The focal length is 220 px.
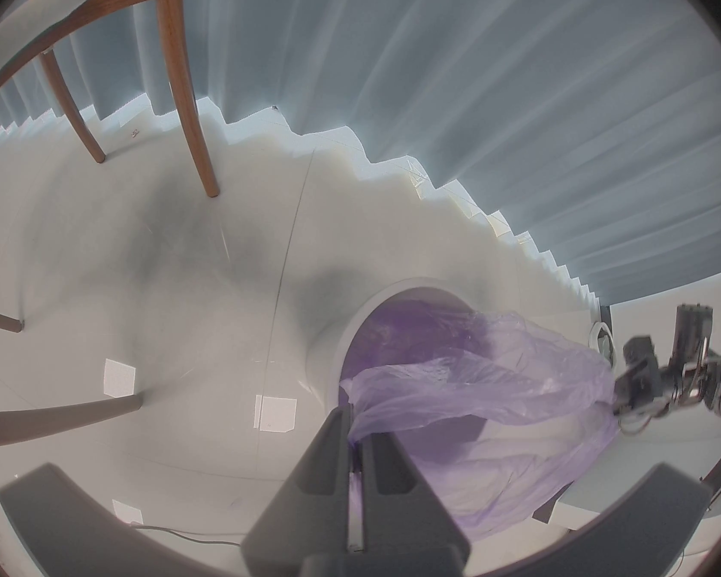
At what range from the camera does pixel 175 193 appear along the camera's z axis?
13.94 inches

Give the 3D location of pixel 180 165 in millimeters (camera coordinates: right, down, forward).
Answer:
(-397, -277, 366)

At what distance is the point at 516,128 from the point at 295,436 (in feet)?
2.571

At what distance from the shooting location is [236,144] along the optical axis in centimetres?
42.9

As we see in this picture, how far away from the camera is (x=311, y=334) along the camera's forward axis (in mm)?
411

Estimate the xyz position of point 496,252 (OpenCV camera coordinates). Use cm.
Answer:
(46.8, -12.6, 69.4)

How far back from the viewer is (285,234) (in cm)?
43.4

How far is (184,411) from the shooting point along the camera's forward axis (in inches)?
11.32

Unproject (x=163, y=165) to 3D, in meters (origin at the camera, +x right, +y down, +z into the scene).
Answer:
(-0.434, -0.277, 0.348)

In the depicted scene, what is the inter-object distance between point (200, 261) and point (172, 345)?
0.164 m

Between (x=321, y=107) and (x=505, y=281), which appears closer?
(x=321, y=107)

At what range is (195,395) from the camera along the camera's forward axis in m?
0.304

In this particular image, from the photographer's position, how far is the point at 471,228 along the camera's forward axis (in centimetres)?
66.6

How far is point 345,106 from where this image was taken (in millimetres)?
442

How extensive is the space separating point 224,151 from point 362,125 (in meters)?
0.338

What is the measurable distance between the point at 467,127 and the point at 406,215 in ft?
0.890

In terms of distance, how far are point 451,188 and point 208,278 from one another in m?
0.736

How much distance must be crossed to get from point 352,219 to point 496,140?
394 millimetres

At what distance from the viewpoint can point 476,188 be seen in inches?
25.15

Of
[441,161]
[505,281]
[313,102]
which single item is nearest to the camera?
[313,102]

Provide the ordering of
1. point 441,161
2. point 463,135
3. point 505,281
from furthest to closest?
point 505,281 > point 441,161 > point 463,135

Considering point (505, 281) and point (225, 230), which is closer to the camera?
point (225, 230)
